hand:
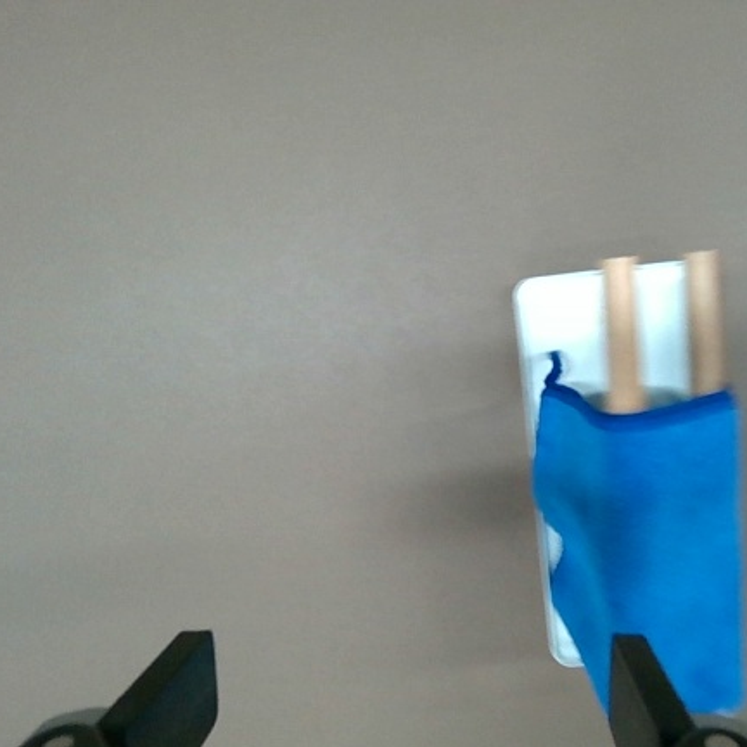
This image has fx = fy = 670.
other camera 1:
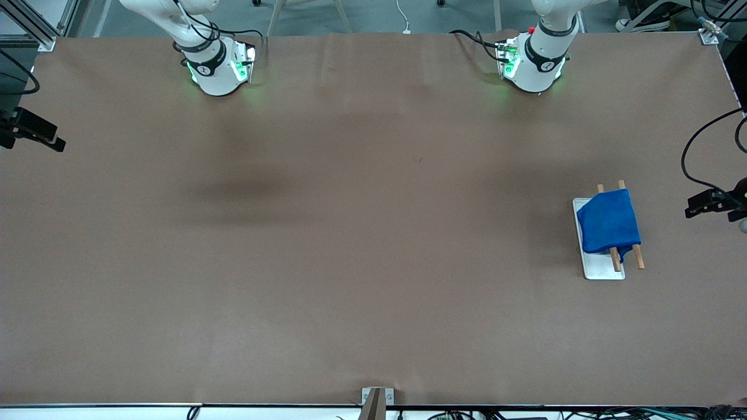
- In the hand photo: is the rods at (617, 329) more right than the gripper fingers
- yes
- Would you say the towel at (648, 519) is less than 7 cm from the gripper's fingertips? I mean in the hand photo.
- no
